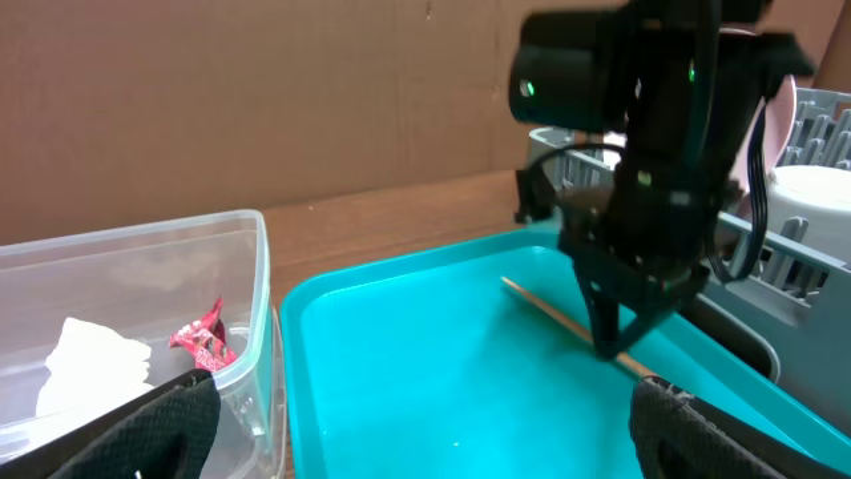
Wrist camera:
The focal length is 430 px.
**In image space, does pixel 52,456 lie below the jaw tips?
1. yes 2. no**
1

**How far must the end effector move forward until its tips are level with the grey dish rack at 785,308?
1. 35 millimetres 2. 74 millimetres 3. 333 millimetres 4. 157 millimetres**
4

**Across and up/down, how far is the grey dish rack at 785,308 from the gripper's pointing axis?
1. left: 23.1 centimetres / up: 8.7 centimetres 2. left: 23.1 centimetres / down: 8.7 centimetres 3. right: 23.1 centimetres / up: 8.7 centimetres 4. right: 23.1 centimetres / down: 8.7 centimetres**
4

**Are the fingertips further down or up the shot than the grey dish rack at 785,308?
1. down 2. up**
1

